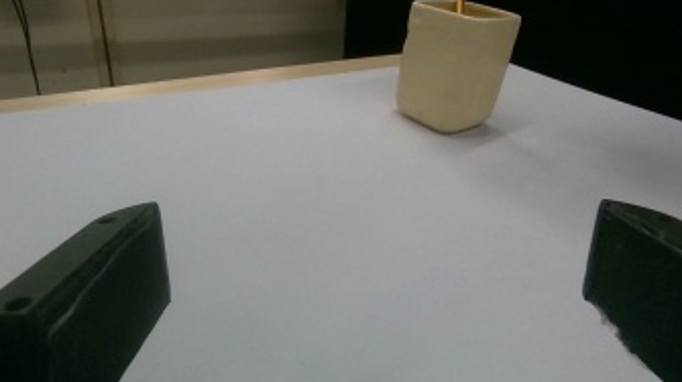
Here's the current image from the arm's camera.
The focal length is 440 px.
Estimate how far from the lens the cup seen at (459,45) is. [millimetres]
381 millimetres
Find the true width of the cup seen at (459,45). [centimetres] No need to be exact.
10 centimetres
